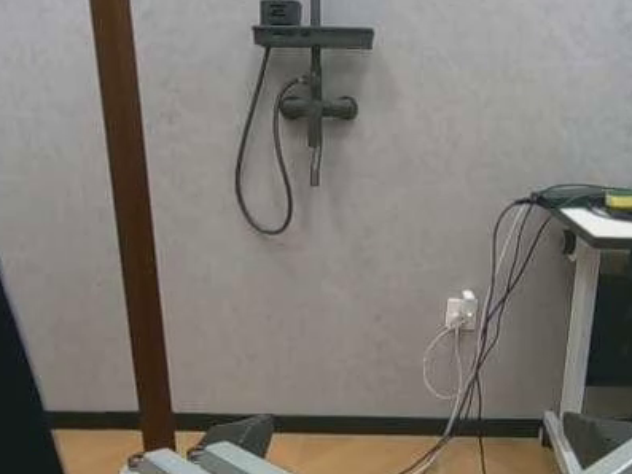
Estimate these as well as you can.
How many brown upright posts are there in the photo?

There is one brown upright post.

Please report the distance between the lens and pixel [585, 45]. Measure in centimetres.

approx. 150 cm

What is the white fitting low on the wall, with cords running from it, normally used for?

Supplying electric power

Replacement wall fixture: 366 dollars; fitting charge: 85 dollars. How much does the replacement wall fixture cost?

The replacement wall fixture costs 366 dollars.

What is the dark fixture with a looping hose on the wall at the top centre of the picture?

A shower fixture

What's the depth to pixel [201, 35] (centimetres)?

approx. 160 cm

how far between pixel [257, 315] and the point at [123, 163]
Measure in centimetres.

approx. 93 cm

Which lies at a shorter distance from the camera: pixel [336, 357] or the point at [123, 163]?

the point at [123, 163]

